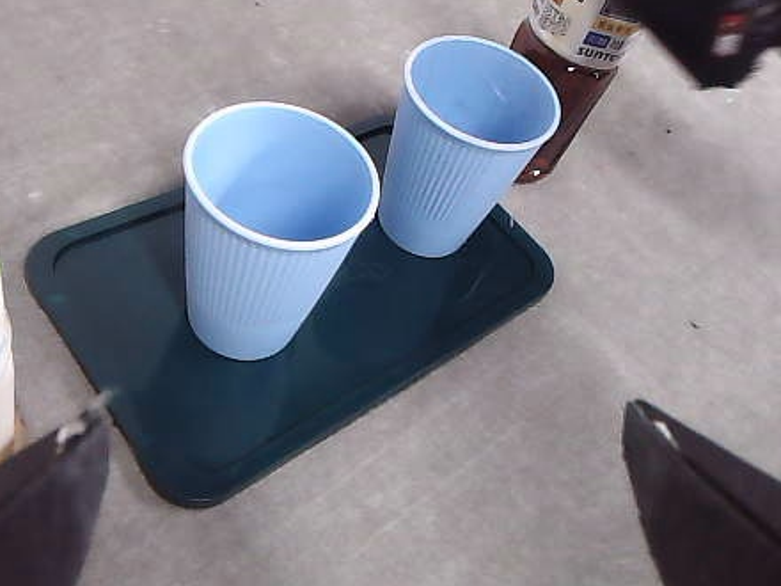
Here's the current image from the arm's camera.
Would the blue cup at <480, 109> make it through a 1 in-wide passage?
no
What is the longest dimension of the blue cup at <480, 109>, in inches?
around 4.7 in
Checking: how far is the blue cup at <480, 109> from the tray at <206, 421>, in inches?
around 8.8 in
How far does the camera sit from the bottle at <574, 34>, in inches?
around 18.0 in
